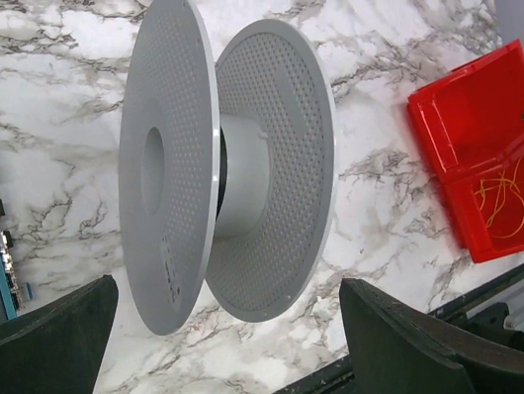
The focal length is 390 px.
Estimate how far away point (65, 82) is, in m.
0.315
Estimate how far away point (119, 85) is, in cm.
33.5
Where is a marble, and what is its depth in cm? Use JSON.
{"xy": [41, 62], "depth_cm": 30.7}
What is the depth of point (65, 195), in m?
0.309
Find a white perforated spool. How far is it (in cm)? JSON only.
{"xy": [271, 81], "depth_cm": 23.0}
